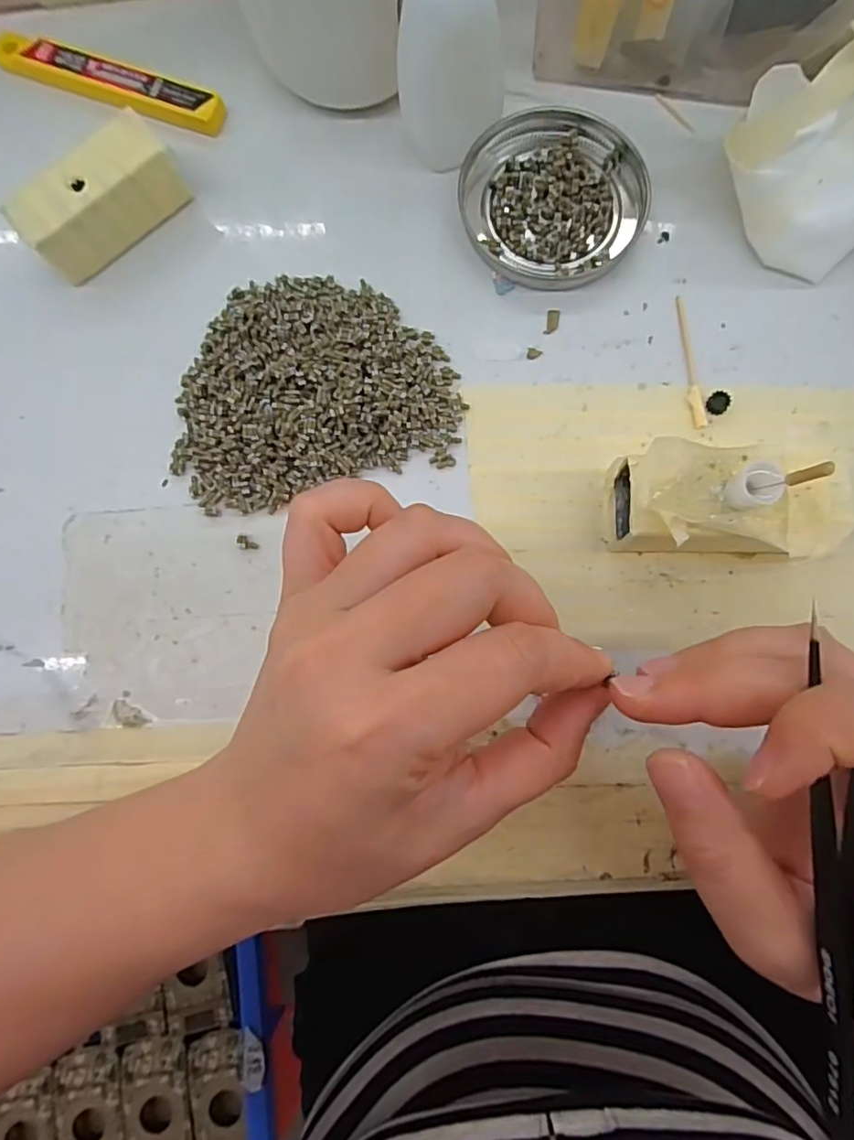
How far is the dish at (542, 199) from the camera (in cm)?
25.0
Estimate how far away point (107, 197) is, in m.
0.225
